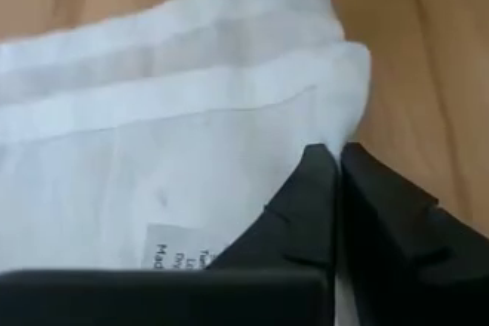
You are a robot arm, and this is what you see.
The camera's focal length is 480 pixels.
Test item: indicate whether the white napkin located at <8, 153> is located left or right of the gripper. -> Left.
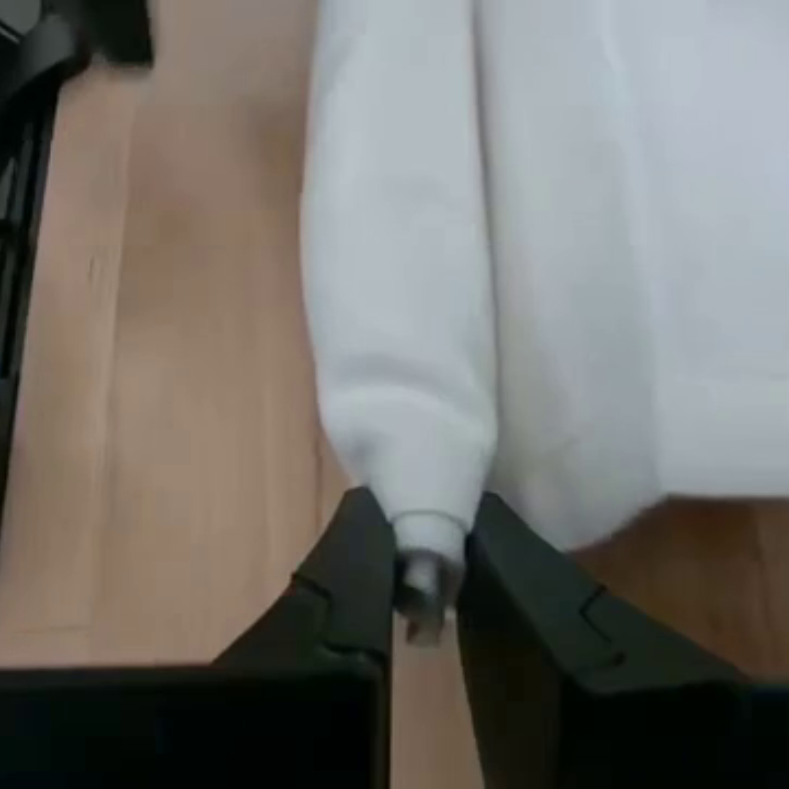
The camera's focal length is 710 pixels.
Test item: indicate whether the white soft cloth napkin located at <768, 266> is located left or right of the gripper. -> Right.
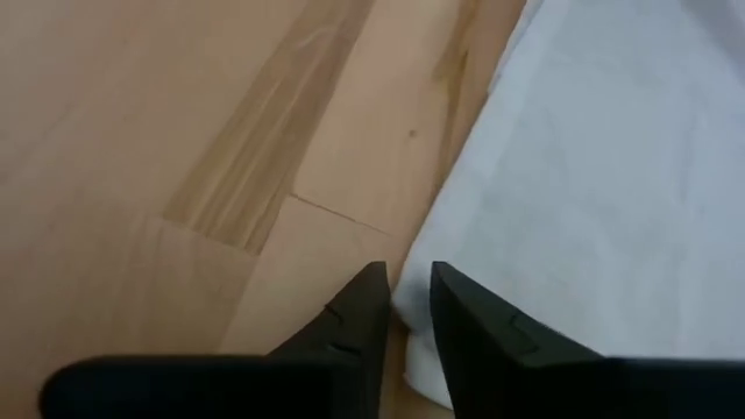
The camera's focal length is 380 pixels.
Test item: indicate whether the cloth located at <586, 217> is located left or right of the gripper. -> Right.
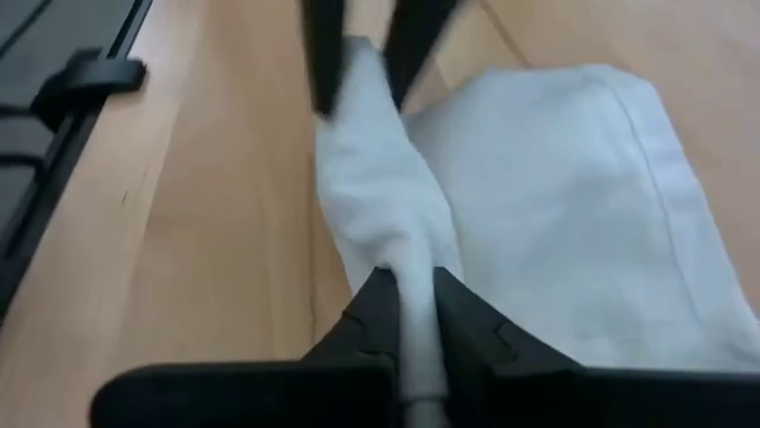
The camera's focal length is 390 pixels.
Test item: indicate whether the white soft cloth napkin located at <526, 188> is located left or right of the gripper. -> Right.
